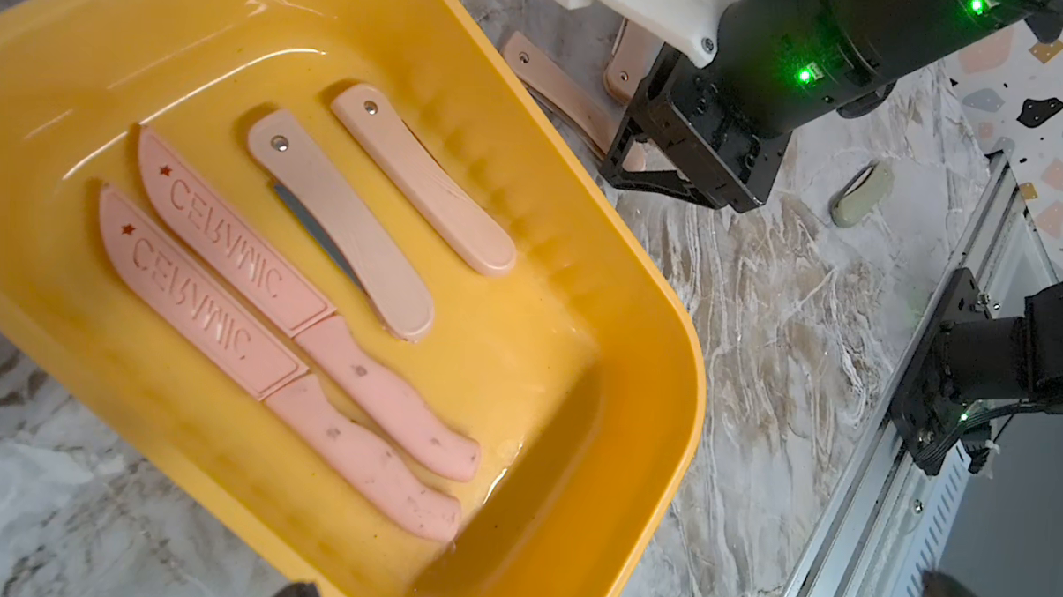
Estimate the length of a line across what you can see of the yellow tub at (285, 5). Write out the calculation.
True size ≈ 16.1 cm
Edge pixels: (162, 469), (507, 69)
Size in the image = √((507 - 162)² + (469 - 69)²) = 528 px
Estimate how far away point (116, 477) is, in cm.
19.5
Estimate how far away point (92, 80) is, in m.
0.185
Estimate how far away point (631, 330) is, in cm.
28.4
